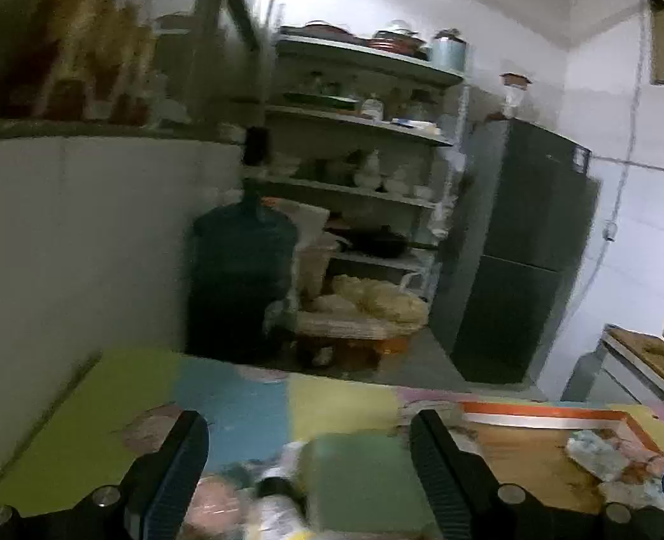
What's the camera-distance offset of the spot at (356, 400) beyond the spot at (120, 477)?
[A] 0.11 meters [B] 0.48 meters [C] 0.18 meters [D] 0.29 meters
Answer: C
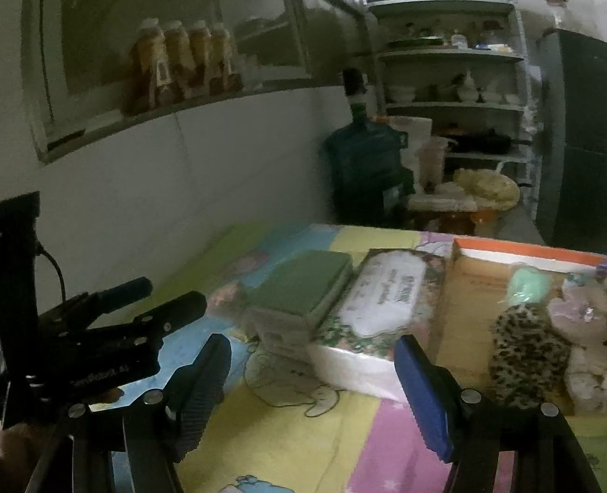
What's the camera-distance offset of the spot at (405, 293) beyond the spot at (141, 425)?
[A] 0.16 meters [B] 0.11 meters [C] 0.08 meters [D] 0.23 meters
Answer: A
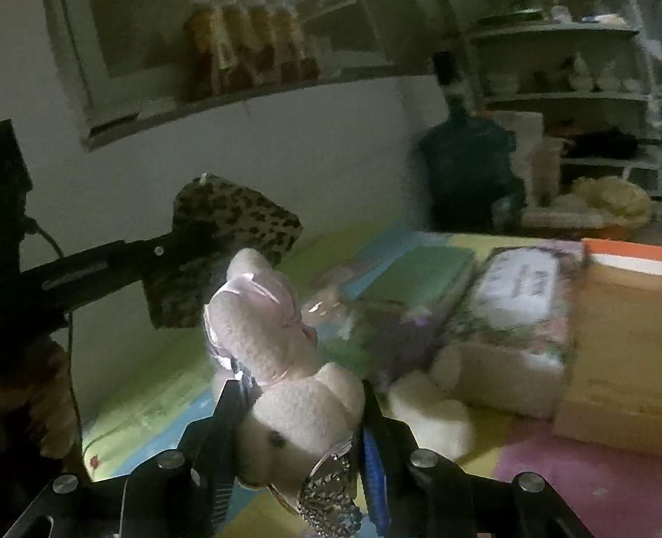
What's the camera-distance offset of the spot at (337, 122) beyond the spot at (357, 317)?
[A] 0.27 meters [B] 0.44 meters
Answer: B
